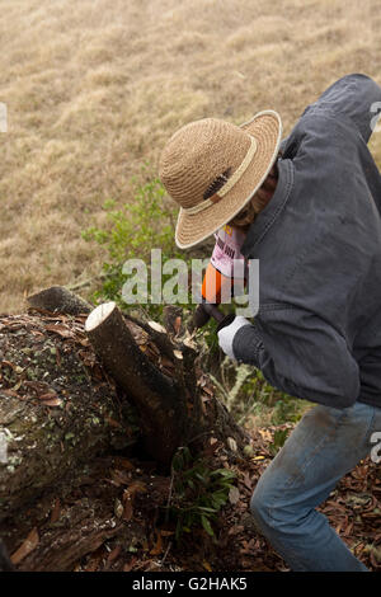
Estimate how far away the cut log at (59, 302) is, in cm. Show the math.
Edge pixels: (27, 299), (91, 306)
Real size ≈ 35.0 cm
Apparent size = √((91 - 27)² + (306 - 299)²) = 64 px
Focal length ≈ 560 px
Distance from the camera = focal length × real size / apparent size = 560 × 35.0 / 64 = 306.2 cm
